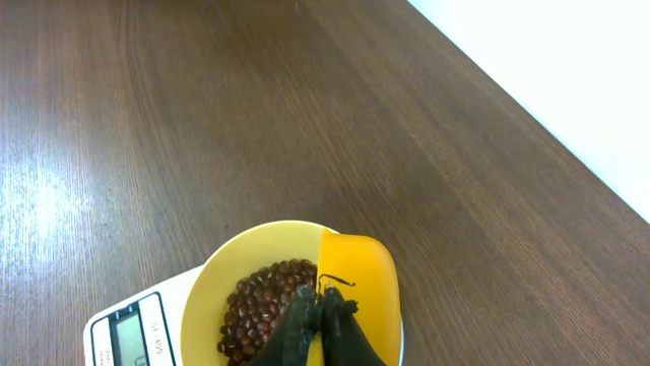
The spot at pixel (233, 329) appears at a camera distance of 21 cm.
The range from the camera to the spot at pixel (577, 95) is 33 cm.
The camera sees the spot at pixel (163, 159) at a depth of 35 cm.
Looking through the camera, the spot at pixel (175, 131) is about 37 cm away.
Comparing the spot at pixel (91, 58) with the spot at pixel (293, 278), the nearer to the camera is the spot at pixel (293, 278).
